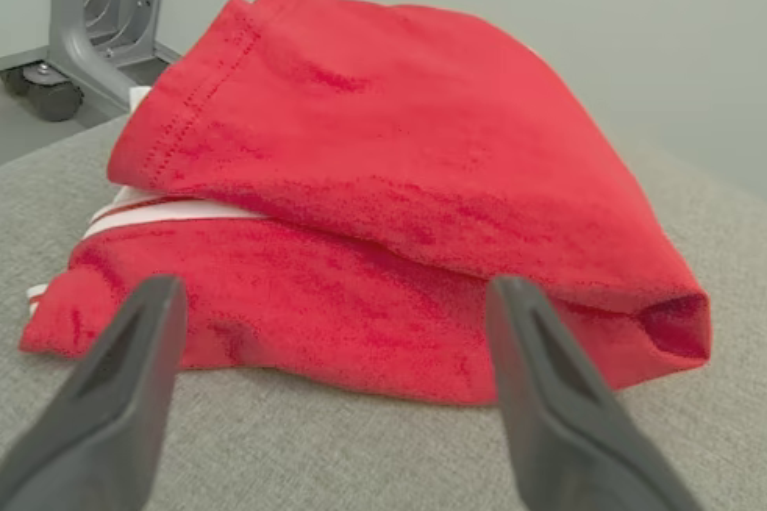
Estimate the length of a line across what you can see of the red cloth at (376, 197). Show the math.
True size ≈ 17.7 cm
Opposite edges: (109, 164), (662, 233)
Size in the image = √((662 − 109)² + (233 − 164)²) = 557 px
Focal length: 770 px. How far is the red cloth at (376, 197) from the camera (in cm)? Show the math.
Depth = focal length × true size ÷ size in the image = 770 × 17.7 ÷ 557 = 24.5 cm
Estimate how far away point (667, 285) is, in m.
0.230
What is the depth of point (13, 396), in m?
0.228
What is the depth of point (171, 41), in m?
1.058
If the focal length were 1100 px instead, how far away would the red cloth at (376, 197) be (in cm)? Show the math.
Depth = focal length × true size ÷ size in the image = 1100 × 17.7 ÷ 557 = 35.0 cm
